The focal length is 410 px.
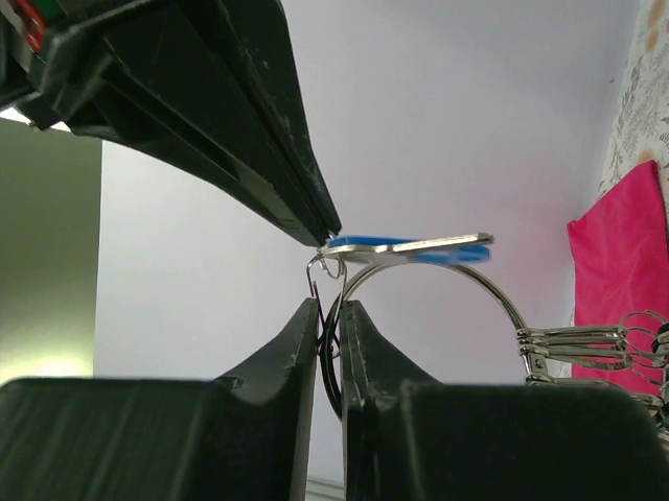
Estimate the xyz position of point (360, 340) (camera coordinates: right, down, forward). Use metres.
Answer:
(0.006, 0.020, 0.099)

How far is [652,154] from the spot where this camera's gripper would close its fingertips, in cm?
55.6

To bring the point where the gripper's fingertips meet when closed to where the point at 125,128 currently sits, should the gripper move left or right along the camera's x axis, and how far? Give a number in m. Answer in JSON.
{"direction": "left", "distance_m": 0.070}

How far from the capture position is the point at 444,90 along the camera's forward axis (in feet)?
2.248

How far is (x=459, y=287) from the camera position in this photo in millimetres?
734

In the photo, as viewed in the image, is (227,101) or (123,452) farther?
(227,101)

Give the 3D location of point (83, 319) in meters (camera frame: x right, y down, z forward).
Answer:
(-0.607, 0.152, 0.961)

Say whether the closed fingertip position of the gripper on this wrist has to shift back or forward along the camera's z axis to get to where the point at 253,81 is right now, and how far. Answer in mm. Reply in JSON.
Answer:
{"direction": "back", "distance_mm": 40}

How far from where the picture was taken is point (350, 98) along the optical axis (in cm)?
71.3

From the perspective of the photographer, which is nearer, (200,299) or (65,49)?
(65,49)

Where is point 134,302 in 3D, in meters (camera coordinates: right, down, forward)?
(-0.427, 0.097, 0.850)

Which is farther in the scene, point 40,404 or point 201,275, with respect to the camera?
point 201,275

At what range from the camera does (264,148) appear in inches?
4.46

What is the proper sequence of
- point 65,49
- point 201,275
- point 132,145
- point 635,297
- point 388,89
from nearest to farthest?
point 65,49
point 132,145
point 635,297
point 388,89
point 201,275

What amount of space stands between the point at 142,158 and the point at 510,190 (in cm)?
69.1

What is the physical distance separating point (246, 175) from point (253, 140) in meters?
0.018

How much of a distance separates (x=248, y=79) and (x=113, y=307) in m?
0.894

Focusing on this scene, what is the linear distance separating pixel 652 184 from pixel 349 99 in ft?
1.528

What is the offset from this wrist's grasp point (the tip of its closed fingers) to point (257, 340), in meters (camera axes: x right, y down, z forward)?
(-0.155, 0.151, 0.664)

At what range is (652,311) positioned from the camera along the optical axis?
0.432m

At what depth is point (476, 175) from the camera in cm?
69.9

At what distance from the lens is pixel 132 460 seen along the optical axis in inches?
1.16

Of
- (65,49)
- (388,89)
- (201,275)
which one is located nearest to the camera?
(65,49)

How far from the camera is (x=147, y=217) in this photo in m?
0.811

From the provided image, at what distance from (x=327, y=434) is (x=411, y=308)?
32.0cm

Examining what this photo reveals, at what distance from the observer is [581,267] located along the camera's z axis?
2.042 ft

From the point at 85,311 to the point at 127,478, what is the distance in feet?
3.618
